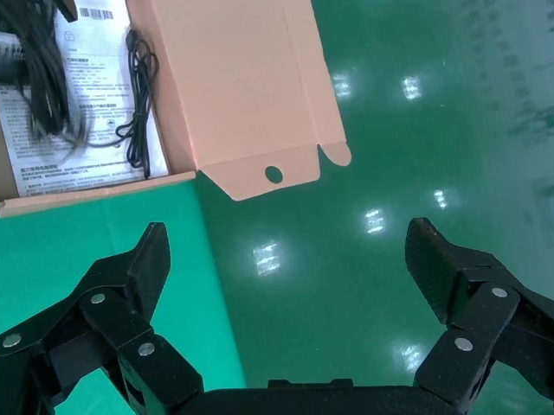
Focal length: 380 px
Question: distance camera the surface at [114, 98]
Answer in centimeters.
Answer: approx. 39.1 centimeters

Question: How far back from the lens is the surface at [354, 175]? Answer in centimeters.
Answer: approx. 64.7 centimeters

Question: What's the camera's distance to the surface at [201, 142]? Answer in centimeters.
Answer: approx. 38.3 centimeters

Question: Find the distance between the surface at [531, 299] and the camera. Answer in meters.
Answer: approx. 0.102 meters

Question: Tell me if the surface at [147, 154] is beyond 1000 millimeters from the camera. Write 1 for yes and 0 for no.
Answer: 0

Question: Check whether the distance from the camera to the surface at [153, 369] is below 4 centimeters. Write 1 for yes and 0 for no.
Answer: 0

